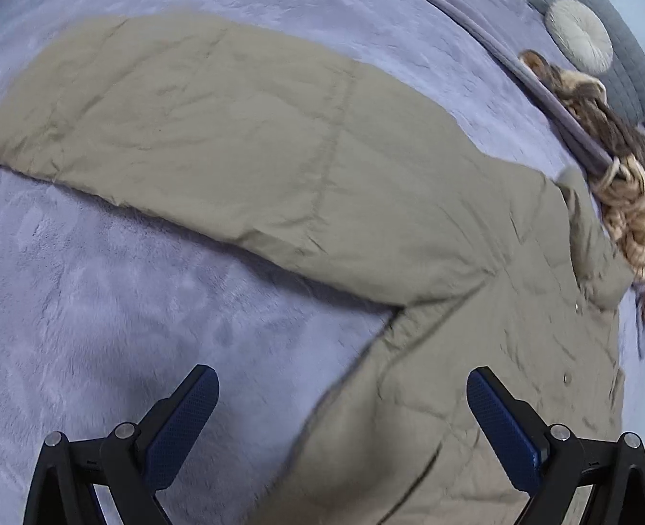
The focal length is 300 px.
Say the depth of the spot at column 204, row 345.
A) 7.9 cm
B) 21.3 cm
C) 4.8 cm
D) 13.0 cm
D
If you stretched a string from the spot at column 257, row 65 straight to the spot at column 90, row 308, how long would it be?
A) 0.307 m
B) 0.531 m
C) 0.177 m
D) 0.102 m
C
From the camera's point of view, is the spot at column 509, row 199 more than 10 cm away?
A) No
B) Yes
B
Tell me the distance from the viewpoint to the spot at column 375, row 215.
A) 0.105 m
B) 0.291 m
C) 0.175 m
C
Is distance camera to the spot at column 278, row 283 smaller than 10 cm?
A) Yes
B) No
B
